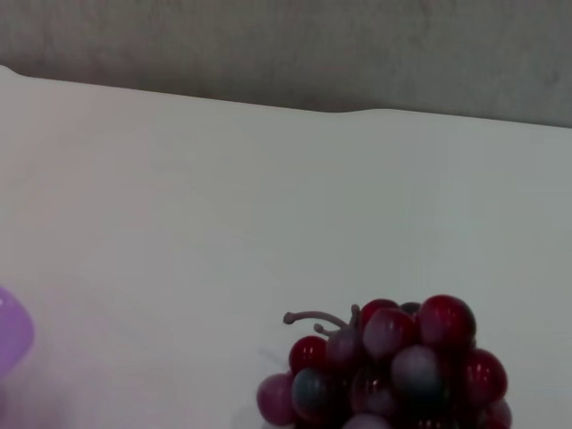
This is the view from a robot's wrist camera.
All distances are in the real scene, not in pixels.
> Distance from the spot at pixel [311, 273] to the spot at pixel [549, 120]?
0.299 meters
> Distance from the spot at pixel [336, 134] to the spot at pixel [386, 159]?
0.054 meters
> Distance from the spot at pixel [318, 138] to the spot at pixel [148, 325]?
0.231 meters
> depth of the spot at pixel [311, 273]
0.308 meters
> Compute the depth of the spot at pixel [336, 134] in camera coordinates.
0.453 meters
